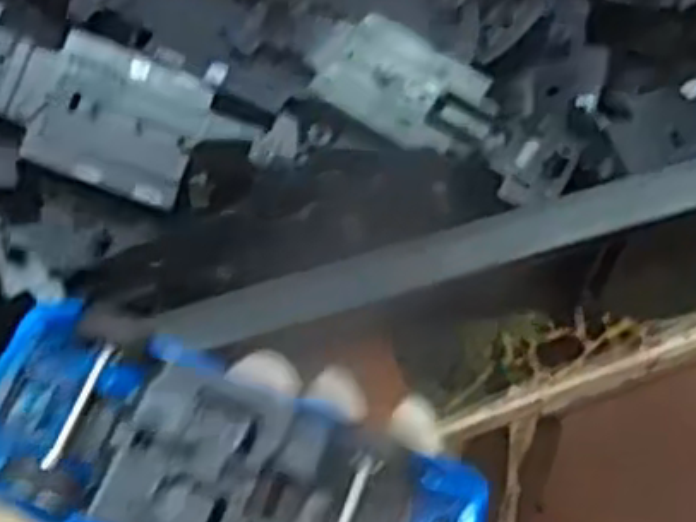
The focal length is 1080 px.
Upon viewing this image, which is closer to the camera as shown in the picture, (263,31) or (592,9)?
(263,31)

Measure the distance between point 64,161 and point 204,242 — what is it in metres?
0.057

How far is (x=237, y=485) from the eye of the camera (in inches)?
10.86

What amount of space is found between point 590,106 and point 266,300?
15.8 cm

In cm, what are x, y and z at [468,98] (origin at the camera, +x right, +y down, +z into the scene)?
(4.3, -5.9, 38.6)

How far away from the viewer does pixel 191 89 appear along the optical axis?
37.6 centimetres

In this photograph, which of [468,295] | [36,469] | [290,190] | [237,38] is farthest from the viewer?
[468,295]

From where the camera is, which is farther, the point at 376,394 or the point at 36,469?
the point at 376,394

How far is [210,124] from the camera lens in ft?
1.226

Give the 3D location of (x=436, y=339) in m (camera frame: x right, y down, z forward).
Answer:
(0.035, 0.031, 0.426)

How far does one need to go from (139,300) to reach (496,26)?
6.76 inches

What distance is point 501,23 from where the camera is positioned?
1.349 feet

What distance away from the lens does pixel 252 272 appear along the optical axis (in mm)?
350

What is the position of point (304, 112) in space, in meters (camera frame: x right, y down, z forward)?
(-0.015, -0.052, 0.379)

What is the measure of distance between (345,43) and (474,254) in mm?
95

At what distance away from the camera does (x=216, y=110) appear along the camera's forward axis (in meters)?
0.376

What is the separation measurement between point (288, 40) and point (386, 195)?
7.7cm

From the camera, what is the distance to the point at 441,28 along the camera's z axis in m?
0.400

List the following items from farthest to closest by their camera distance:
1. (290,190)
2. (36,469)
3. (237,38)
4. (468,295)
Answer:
(468,295) → (237,38) → (290,190) → (36,469)

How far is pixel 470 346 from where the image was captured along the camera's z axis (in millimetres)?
422

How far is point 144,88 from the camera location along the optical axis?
14.66 inches

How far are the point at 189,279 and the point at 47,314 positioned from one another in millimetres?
67

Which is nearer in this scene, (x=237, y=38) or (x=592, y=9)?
(x=237, y=38)
